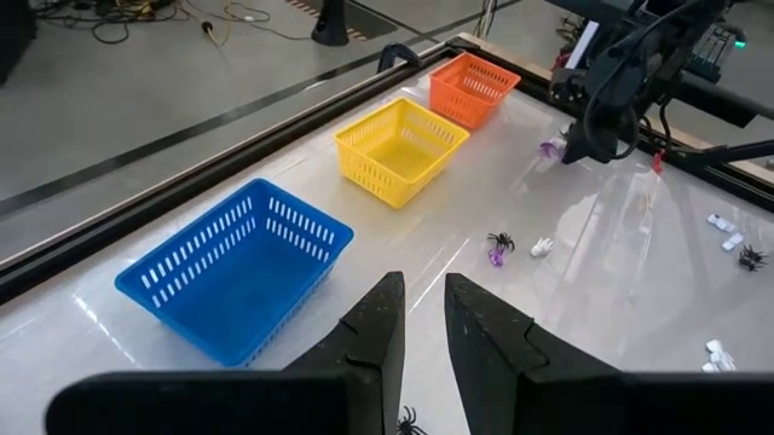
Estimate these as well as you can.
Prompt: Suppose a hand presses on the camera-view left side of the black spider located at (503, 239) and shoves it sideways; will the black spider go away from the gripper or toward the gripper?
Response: away from the gripper

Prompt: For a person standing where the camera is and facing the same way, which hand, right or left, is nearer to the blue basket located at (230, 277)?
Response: left

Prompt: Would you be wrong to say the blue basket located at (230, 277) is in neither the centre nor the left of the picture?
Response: yes

